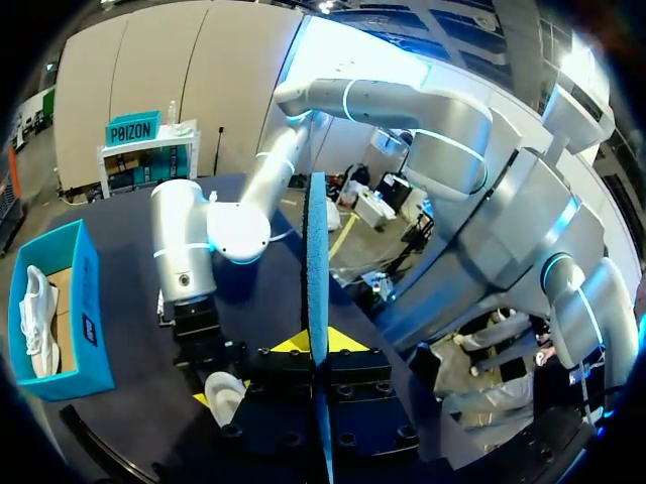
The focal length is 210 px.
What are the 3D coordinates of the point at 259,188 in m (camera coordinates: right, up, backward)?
(-0.127, 0.123, -0.420)

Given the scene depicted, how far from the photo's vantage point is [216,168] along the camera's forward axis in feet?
5.84

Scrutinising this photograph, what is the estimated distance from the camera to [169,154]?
3.739 ft

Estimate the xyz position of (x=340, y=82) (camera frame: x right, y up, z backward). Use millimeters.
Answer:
(39, 324, -326)

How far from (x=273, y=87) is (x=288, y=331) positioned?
189.1cm

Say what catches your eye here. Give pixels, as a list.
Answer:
- insole (318,272)

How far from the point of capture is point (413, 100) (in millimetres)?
249

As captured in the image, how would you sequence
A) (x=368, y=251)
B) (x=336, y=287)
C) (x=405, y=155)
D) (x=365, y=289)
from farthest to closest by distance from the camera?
(x=405, y=155) → (x=368, y=251) → (x=365, y=289) → (x=336, y=287)

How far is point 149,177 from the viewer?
1139mm

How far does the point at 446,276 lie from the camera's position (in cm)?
63.6

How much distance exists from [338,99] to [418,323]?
80.3 centimetres

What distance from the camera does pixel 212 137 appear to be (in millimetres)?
1529

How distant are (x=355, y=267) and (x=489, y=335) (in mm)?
1470

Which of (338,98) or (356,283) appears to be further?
(356,283)

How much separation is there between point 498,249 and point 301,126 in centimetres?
56.4

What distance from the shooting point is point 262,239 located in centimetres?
33.7

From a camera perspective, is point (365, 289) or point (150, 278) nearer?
point (150, 278)

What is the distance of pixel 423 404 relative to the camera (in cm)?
40.3
